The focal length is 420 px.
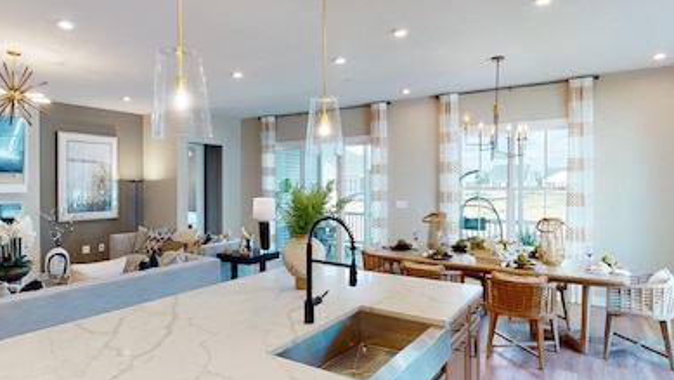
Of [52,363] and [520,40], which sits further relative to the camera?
[520,40]

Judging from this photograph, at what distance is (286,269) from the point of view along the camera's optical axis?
2477mm

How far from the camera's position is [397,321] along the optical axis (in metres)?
2.16

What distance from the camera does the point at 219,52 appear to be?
4.25 m

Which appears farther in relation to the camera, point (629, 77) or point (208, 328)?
point (629, 77)

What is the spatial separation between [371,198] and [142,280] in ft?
13.3

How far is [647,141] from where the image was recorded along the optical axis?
506 centimetres

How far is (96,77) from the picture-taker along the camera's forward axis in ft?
16.7

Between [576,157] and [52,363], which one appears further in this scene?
[576,157]

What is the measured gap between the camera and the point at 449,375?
2105 millimetres

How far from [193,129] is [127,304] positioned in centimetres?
217

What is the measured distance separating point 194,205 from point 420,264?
514 cm

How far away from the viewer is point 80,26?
3.49 m

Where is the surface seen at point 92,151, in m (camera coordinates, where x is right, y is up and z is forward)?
(-4.05, 0.63, 6.89)

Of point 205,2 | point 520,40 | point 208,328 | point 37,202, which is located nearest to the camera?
point 208,328

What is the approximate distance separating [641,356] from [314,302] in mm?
3504

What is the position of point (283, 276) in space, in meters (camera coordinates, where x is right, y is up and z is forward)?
(-0.35, -0.55, 2.69)

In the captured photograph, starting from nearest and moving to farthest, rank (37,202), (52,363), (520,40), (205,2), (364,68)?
1. (52,363)
2. (205,2)
3. (520,40)
4. (364,68)
5. (37,202)

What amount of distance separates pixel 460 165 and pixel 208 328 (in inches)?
202

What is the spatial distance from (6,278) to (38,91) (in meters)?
3.05

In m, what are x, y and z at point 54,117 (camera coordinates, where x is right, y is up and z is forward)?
(-4.40, 1.13, 6.46)

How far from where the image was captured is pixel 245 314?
1941 millimetres

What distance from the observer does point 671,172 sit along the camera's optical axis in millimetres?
4946
